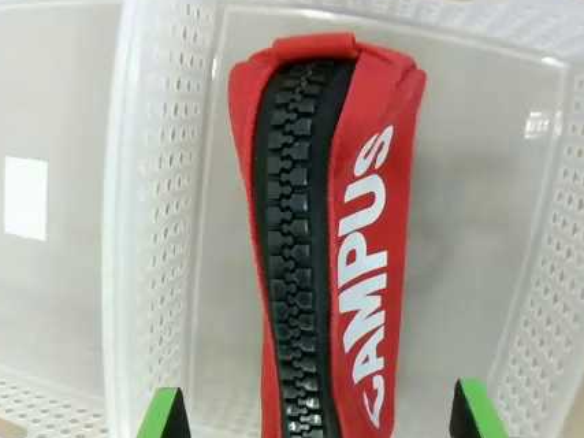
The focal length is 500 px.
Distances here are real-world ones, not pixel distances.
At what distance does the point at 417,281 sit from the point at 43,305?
0.239m

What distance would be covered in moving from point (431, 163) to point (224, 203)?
11.2 centimetres

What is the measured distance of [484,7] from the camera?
0.185 m

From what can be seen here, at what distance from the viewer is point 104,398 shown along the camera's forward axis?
1.011 ft

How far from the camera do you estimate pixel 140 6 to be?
182mm

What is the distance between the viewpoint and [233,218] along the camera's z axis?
0.269 m

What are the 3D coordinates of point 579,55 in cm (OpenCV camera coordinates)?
(13.9, -8.3, 20.6)

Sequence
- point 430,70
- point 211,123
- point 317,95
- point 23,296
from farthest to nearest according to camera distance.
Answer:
point 23,296 → point 211,123 → point 430,70 → point 317,95

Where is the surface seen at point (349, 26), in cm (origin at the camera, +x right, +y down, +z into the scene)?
(2.8, -9.8, 24.0)

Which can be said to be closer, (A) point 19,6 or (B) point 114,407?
(B) point 114,407

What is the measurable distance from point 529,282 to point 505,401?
0.068 metres

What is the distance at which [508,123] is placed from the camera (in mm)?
238

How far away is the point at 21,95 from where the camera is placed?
27.1cm

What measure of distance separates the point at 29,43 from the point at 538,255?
0.318m

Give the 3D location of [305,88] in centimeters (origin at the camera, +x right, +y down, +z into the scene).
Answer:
(0.4, -4.3, 16.1)

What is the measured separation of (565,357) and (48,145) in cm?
30.3

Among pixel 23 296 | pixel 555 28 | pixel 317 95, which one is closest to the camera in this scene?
pixel 317 95

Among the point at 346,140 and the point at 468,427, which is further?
the point at 346,140

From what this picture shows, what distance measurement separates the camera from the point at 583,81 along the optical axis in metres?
0.212

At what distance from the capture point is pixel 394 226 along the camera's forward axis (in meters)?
0.232

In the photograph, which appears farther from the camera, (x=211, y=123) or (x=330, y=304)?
(x=211, y=123)

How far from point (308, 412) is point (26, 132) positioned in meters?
0.236

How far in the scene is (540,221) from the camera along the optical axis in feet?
0.791
